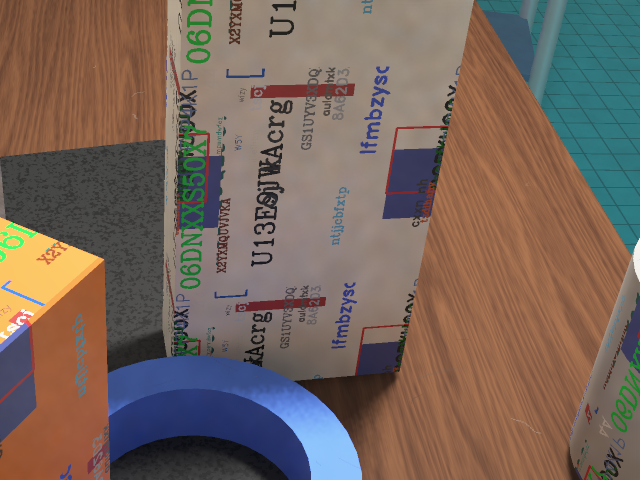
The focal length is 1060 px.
Operator: Let me know the depth of the spot at [429, 17]. Use centimeters.
Robot: 33.1 cm
Operator: Let me know the depth of the spot at [327, 289]. Use centimeters.
Robot: 39.1 cm
Operator: Let me know the depth of the spot at [176, 7]. Use centimeters.
Robot: 32.4 cm
Operator: Let me know the depth of the spot at [65, 150]. Use centimeters.
Robot: 53.1 cm
Operator: Let me know the depth of the spot at [401, 317]. Use centimeters.
Robot: 40.8 cm
Operator: Let me know the depth of the spot at [33, 234]. Use centimeters.
Robot: 21.8 cm
Operator: How much distance separates the camera from the spot at [446, 97]? Use centimeters.
Robot: 35.1 cm
Operator: Please compute the straight-line distance between the spot at [446, 97] and the spot at [65, 150]. Use centimeters.
Robot: 24.7 cm
